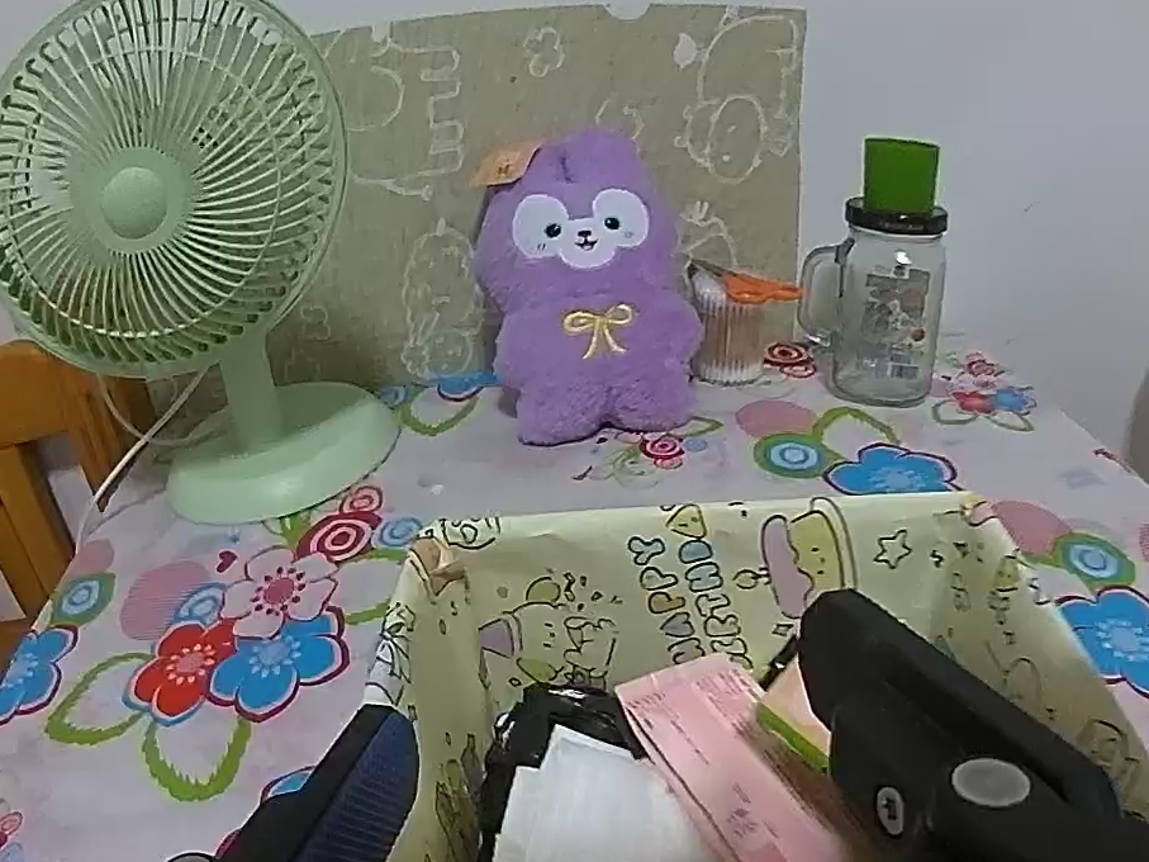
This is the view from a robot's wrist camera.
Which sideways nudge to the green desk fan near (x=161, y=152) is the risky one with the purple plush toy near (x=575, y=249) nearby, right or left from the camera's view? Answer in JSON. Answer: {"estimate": "right"}
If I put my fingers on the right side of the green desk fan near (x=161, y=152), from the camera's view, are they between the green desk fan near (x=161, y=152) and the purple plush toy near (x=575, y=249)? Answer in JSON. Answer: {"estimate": "yes"}
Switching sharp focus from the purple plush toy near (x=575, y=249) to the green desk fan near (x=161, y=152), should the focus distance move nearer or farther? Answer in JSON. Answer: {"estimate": "nearer"}
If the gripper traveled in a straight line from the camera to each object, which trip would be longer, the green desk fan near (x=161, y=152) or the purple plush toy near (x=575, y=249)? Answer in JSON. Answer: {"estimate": "the purple plush toy"}
